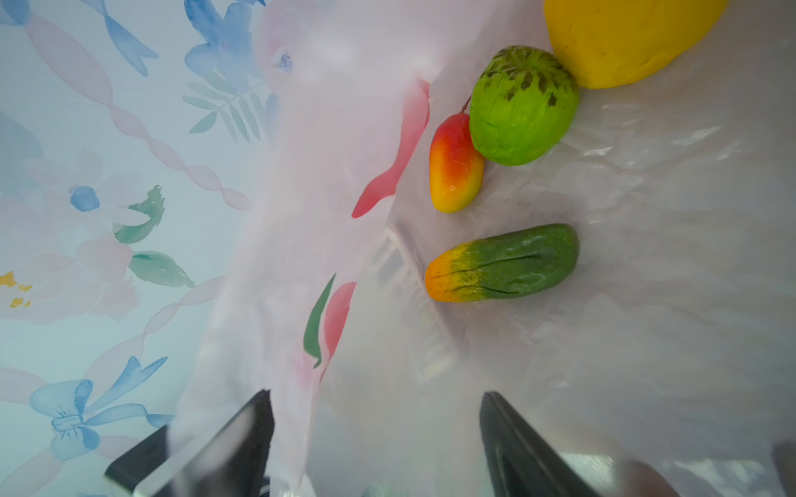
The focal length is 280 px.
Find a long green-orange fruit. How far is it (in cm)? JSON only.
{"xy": [512, 264], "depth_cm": 20.9}
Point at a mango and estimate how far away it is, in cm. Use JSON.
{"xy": [454, 159], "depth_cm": 24.5}
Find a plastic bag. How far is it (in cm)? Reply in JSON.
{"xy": [642, 363], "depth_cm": 17.7}
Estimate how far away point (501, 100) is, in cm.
18.0
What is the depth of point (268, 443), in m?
0.092
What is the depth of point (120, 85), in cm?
35.1
